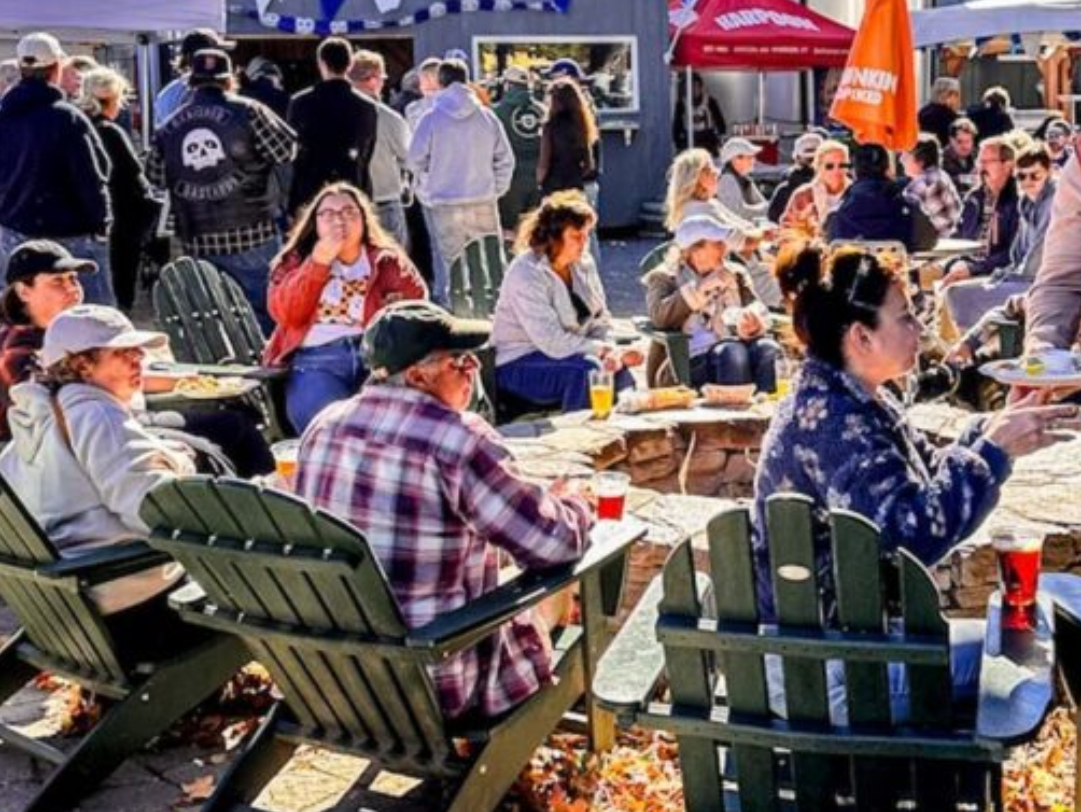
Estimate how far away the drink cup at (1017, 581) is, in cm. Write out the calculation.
Edges: (1017, 533), (1017, 630)
True span: about 23.2 cm
Span in pixels = 630 - 533 = 97 px
Focal length: about 1410 px
Distance = focal length * true span / span in pixels = 1410 * 23.2 / 97 = 337.2 cm
